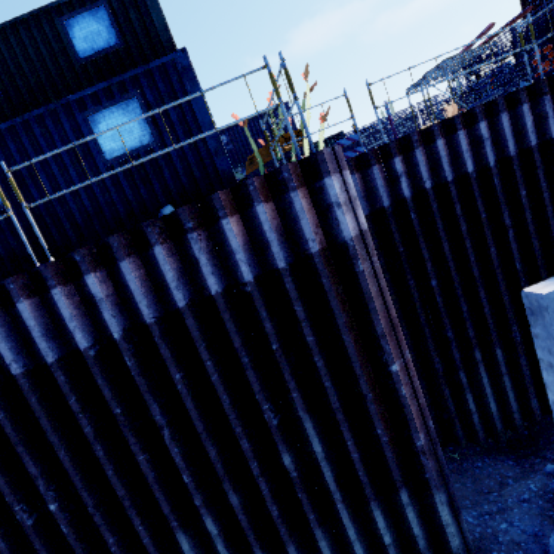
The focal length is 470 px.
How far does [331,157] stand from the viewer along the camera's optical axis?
22.2 ft

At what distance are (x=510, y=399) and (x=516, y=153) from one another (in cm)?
575

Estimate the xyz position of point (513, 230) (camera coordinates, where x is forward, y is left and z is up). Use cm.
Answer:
(1133, -541, 97)

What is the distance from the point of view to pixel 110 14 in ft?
36.0

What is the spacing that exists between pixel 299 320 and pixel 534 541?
587 centimetres

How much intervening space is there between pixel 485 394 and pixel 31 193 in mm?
10861

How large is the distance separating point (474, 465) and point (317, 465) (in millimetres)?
5842

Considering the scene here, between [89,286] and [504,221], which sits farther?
[504,221]

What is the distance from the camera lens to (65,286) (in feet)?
21.3

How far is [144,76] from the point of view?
8765 millimetres

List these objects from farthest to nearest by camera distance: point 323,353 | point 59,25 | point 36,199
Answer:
point 59,25
point 36,199
point 323,353

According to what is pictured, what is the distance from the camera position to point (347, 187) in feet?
22.6

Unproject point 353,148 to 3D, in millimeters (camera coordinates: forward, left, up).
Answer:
(14699, -2210, 3607)

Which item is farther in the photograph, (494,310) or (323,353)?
(494,310)

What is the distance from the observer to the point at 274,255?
6.69 meters

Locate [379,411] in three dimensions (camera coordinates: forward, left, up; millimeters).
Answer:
(7069, -1573, -2081)

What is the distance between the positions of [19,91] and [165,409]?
26.9 feet

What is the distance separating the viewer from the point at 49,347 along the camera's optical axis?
6.45 meters

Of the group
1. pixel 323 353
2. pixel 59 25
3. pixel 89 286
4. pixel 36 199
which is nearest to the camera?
pixel 89 286

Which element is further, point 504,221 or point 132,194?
point 504,221

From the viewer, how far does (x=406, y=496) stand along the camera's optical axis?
7167mm

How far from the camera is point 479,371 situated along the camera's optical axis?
1145 centimetres

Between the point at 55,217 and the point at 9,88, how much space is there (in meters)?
4.01
